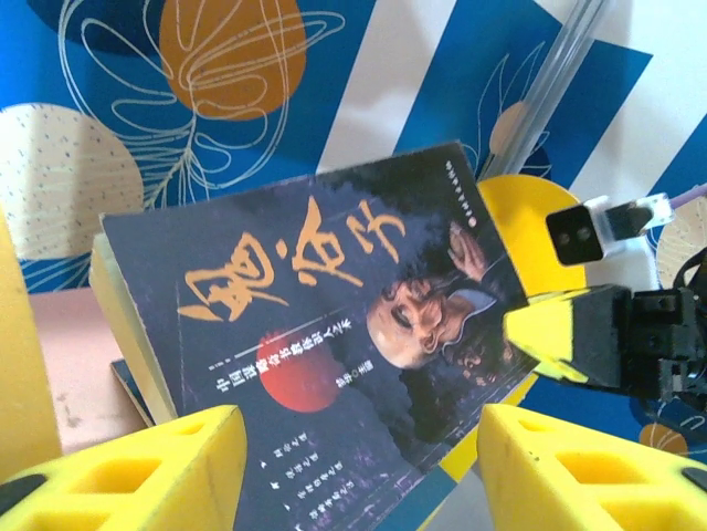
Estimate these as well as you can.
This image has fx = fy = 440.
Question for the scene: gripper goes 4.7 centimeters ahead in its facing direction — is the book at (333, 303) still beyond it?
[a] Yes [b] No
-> a
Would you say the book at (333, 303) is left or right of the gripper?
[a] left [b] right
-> a
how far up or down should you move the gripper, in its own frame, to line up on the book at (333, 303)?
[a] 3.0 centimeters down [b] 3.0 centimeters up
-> a
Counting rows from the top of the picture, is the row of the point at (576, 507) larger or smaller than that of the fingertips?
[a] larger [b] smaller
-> a
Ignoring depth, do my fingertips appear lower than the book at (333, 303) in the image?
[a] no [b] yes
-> b
